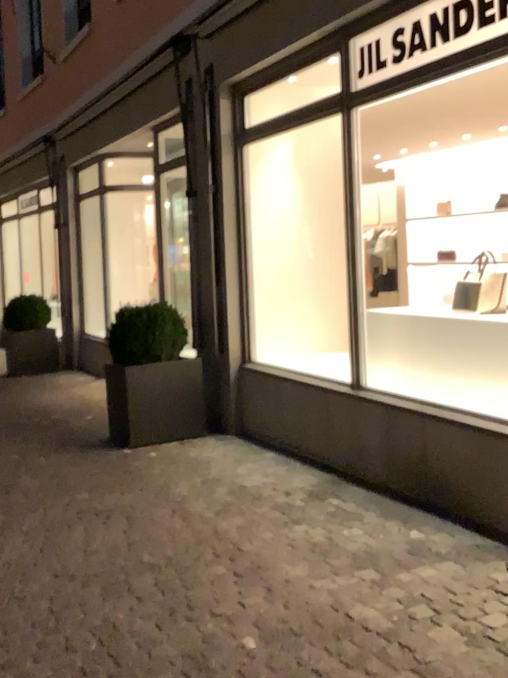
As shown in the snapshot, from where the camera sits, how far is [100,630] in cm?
318

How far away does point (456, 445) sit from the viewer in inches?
168

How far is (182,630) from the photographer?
314 centimetres

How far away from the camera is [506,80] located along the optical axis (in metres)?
4.22

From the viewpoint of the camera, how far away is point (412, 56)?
4446mm

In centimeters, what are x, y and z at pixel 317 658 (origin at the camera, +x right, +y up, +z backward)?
(20, -101, -287)

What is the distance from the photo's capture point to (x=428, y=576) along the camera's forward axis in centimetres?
349

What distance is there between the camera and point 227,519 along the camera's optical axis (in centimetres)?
441

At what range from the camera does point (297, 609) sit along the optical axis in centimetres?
326

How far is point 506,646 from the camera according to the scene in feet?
9.43
